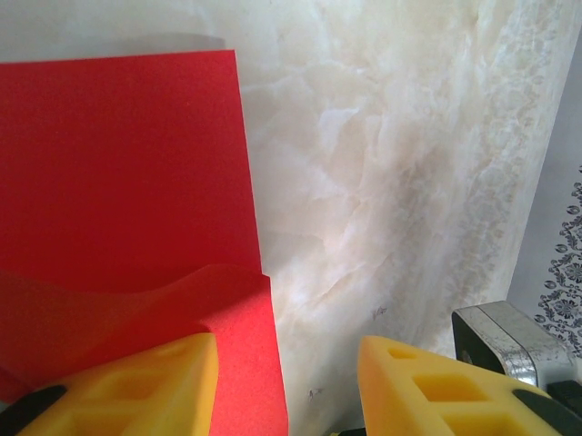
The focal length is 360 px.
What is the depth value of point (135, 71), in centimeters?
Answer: 6.5 cm
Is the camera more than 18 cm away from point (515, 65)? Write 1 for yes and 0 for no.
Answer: 1
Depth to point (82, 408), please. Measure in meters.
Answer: 0.058 m
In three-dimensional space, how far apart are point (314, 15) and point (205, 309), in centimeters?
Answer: 8.2 cm
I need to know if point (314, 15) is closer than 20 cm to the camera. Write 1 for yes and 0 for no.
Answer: 1
